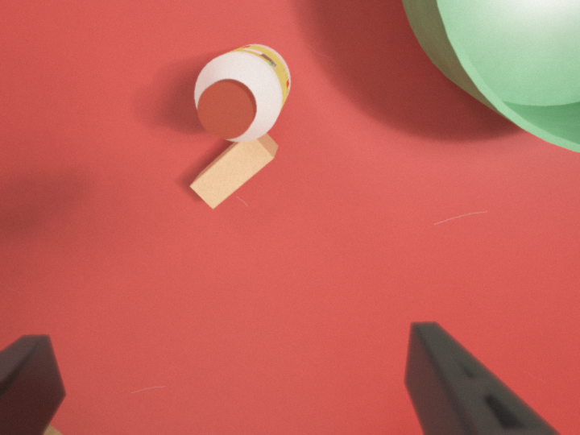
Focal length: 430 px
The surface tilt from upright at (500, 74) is 90 deg.
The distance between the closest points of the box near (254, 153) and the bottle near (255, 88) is 5mm.
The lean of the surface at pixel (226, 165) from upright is 90 deg.
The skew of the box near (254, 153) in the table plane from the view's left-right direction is 41 deg.
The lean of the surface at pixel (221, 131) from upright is 90 deg.
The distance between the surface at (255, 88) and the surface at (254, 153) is 81mm.
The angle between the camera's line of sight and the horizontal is 64 deg.
